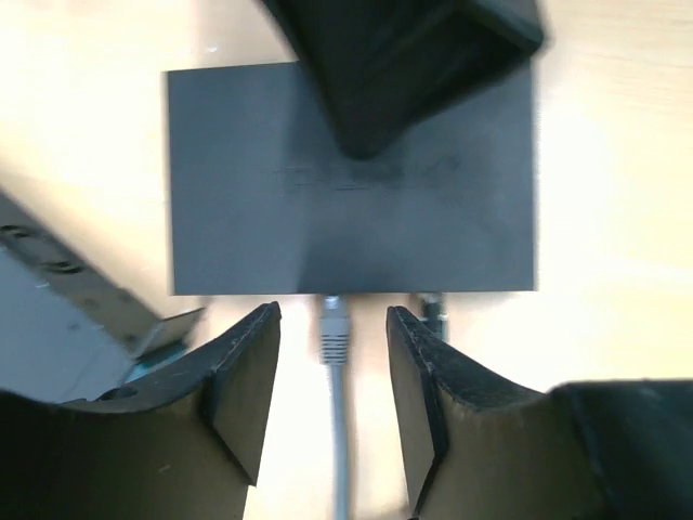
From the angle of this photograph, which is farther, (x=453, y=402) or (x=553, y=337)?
(x=553, y=337)

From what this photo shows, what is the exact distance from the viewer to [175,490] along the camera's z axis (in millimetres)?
68

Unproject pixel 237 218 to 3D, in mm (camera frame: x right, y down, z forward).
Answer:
(-48, -21, 183)

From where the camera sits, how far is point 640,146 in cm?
19.1

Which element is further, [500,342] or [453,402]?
[500,342]

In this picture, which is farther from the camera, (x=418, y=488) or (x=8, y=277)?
(x=8, y=277)

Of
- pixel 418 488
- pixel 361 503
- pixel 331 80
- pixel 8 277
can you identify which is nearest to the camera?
pixel 418 488

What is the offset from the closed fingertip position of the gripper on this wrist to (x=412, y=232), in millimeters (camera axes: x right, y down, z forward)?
(32, -30, 28)

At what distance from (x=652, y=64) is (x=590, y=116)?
3.4cm

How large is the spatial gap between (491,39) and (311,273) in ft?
0.372

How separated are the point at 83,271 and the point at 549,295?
0.223 meters

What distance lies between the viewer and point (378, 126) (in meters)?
0.135

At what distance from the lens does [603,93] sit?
0.191 meters

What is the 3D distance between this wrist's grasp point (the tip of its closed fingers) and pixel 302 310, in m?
0.062

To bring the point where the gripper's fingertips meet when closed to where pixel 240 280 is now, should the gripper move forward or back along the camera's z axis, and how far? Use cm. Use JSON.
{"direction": "forward", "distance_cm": 3.5}

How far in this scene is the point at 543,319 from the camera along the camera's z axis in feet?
0.651

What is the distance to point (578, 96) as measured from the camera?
19.2 cm

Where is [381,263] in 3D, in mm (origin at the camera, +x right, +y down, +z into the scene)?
(14, -1, 179)

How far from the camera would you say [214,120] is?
0.600 ft

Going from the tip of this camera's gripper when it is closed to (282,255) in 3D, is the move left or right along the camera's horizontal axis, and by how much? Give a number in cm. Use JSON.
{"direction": "left", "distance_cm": 2.3}

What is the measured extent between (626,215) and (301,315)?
0.159 meters

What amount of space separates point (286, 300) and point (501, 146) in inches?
4.72

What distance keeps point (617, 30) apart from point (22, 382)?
0.302 m

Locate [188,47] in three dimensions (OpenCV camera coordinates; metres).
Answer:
(-0.080, -0.109, 0.208)

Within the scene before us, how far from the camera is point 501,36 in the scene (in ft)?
0.303

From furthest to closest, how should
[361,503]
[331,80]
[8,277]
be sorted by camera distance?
[361,503], [8,277], [331,80]

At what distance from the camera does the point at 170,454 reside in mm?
63
